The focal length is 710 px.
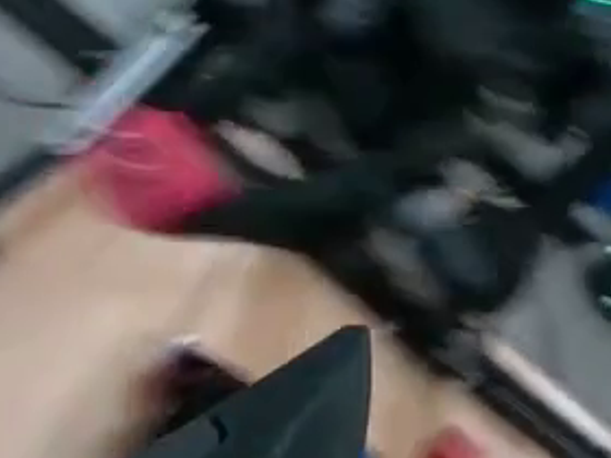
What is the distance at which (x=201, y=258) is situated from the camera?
603 mm

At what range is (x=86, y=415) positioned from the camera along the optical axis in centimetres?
42.7

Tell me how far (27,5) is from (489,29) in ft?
1.653

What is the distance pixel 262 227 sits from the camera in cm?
27.2

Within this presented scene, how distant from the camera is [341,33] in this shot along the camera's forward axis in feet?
0.978

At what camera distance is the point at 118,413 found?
442mm

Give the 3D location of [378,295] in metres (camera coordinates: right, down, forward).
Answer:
(0.075, 0.068, 0.720)

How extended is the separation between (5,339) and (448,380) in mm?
448

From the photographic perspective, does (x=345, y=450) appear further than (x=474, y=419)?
No

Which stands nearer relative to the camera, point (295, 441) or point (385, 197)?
point (295, 441)

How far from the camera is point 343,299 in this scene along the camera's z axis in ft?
2.325

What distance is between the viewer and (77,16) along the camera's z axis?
0.698 m

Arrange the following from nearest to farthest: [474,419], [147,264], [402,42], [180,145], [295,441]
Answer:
[295,441] < [180,145] < [402,42] < [147,264] < [474,419]

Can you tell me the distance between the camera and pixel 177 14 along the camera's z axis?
0.625m

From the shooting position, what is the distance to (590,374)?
160.08 inches

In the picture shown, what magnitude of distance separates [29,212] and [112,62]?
213 millimetres

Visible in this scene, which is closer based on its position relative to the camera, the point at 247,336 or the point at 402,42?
the point at 402,42

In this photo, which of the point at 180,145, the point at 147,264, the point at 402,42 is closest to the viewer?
the point at 180,145

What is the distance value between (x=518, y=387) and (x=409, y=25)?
0.632m

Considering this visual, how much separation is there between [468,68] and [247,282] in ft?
1.255

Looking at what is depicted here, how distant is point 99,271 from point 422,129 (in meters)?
0.295

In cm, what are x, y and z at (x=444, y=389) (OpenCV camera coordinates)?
(14.3, 16.6, 71.8)

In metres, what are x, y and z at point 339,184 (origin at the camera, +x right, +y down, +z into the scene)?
(0.014, -0.017, 0.283)
